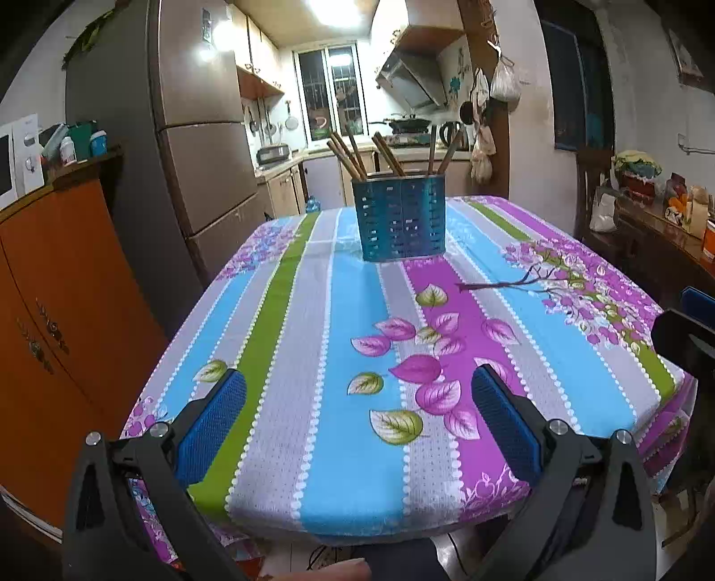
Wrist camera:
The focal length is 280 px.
1. Tell me how wide the basket at (401,212) is. Reply in plain English.
The estimated width of the basket at (401,212) is 14.4 cm.
2. Which object lies further away from the lens, the basket at (401,212) or the tall fridge at (174,154)? Reply in plain English.
Given the basket at (401,212) and the tall fridge at (174,154), the farther one from the lens is the tall fridge.
